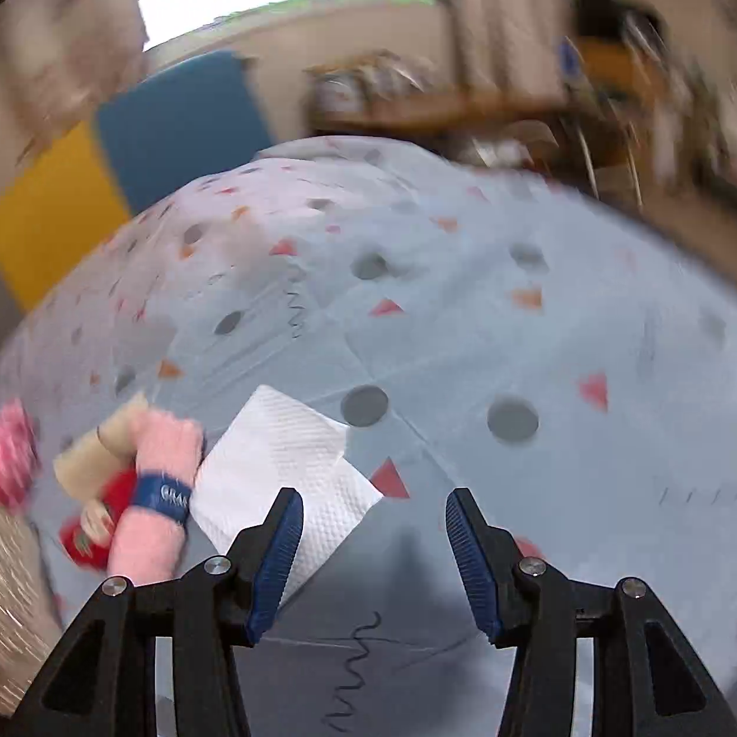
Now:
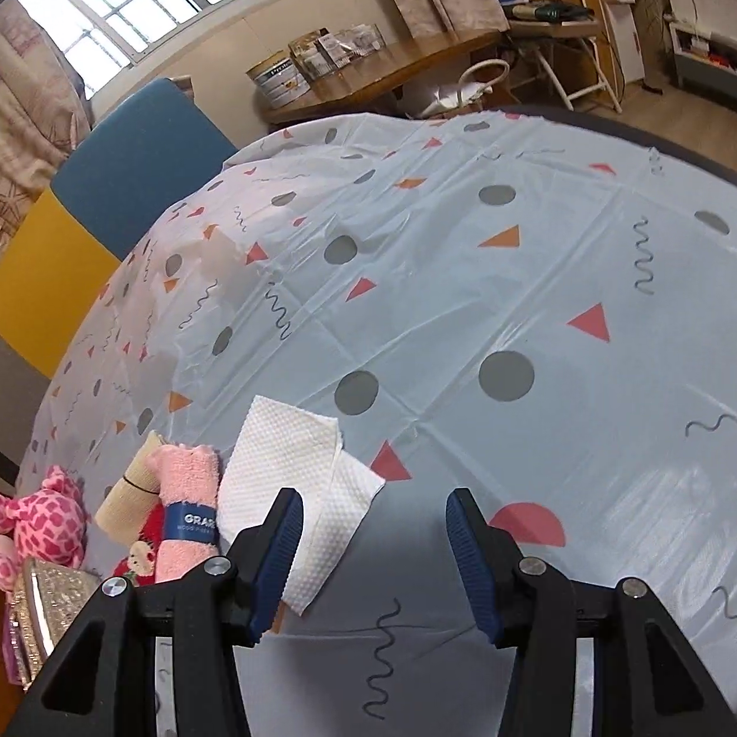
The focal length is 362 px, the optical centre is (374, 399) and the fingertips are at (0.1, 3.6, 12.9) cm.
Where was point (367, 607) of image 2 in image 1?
[345, 616]
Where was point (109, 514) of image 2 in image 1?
[72, 468]
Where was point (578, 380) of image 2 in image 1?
[575, 436]
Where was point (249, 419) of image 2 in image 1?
[248, 406]
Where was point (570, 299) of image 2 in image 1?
[578, 363]
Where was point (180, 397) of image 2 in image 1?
[172, 366]
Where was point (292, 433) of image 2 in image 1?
[295, 430]
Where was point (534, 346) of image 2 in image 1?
[540, 399]
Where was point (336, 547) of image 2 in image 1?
[321, 552]
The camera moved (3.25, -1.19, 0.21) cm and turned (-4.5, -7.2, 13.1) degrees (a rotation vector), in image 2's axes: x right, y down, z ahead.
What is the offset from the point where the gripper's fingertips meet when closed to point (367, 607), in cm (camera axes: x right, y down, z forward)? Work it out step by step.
Match in image 1: (345, 616)
Lens distortion: large, but it mostly cancels out here
Corrected for the turn = (345, 616) rotated by (4.5, 7.2, -13.1) degrees = (435, 576)
Parallax in x = 435 - 367 = 68 px
Pixels from centre = 435 - 374 = 61 px
Depth = (focal length × move right - pixels from centre × move ahead) / parallax = (362 × 3.25 - 61 × 0.21) / 68 = (1176.5 - 12.81) / 68 = 1163.69 / 68 = 17.1 cm
Right of the camera ≈ -0.4 cm
Down from the camera ≈ 11.1 cm
Offset = (right, down, depth) - fingertips = (-0.4, 11.1, 17.1) - (0.1, 3.6, 12.9) = (-0.5, 7.5, 4.2) cm
Would the fingertips close on that exact spot? no
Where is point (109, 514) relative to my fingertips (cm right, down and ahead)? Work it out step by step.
Match in image 1: (72, 468)
Lens distortion: large, but it mostly cancels out here
Corrected for the turn = (72, 468) rotated by (4.5, 7.2, -13.1) degrees = (163, 489)
Parallax in x = 163 - 109 = 54 px
Pixels from centre = 163 - 374 = -211 px
Depth = (focal length × move right - pixels from centre × move ahead) / parallax = (362 × 3.25 - (-211) × 0.21) / 54 = (1176.5 - (-44.31)) / 54 = 1220.81 / 54 = 22.6 cm
Right of the camera ≈ -21.6 cm
Down from the camera ≈ 9.3 cm
Offset = (right, down, depth) - fingertips = (-21.6, 9.3, 22.6) - (0.1, 3.6, 12.9) = (-21.7, 5.7, 9.7) cm
Would the fingertips close on that exact spot? no
